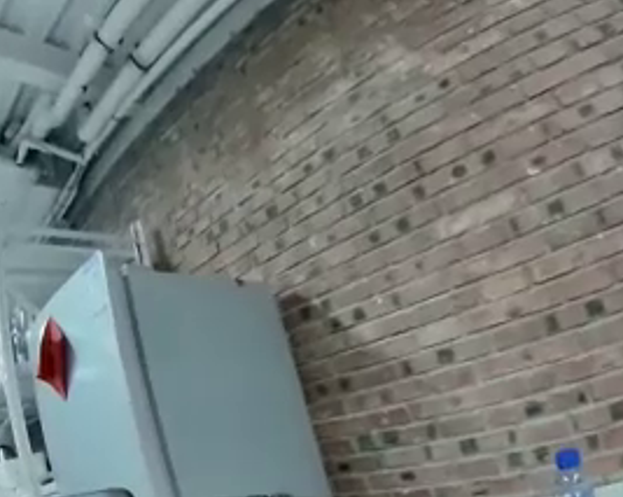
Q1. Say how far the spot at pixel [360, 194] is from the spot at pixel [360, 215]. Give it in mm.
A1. 59 millimetres.

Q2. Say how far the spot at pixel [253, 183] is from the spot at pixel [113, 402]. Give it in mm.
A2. 858 millimetres.

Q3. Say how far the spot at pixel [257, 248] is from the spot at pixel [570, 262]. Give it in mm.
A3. 875 millimetres.

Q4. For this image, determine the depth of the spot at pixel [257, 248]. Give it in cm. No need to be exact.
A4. 116 centimetres.

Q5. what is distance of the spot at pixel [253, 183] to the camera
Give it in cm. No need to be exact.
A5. 121 centimetres.

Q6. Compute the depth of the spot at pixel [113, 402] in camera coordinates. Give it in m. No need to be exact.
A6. 0.52 metres.

